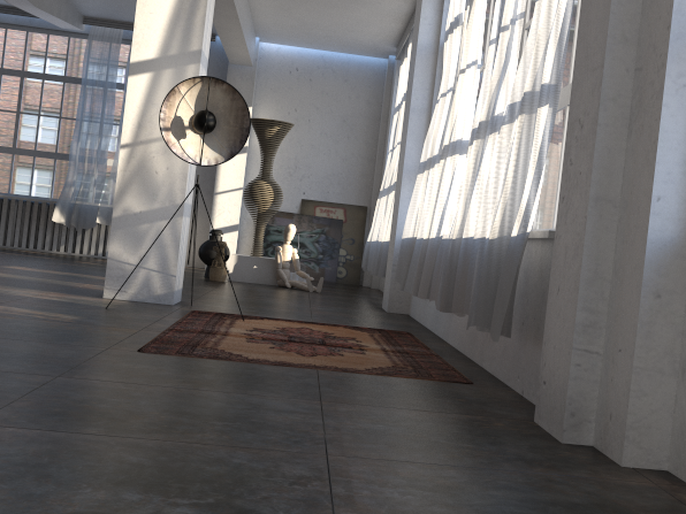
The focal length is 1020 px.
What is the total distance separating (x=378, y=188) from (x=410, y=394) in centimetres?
1276

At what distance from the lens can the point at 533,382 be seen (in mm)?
5056

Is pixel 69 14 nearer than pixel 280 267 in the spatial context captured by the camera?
No

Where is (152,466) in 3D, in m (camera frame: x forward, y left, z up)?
(2.93, 0.53, -0.59)

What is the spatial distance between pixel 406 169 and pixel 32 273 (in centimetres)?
418

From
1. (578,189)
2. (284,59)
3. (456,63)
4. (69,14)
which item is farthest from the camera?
(284,59)

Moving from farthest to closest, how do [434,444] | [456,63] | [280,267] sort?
1. [280,267]
2. [456,63]
3. [434,444]

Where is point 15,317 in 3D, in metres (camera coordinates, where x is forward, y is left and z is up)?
(6.52, 2.03, -0.38)

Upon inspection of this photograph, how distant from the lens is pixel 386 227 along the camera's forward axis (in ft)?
43.2

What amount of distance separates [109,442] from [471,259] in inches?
123

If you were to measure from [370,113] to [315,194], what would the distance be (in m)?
1.72

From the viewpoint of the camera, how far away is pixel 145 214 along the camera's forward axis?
29.1 feet

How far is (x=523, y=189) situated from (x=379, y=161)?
12.3 meters

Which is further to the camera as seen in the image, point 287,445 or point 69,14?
point 69,14

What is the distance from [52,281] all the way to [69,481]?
7.94 m

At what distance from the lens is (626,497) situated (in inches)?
122

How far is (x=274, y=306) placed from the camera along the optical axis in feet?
33.1

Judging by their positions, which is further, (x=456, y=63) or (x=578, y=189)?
(x=456, y=63)

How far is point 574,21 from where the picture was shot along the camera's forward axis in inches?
216

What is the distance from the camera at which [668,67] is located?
358cm

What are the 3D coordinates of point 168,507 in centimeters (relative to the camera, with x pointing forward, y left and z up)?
(252, 42, -61)

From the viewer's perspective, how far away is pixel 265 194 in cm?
1443

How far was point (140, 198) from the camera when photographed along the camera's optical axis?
8.86 metres
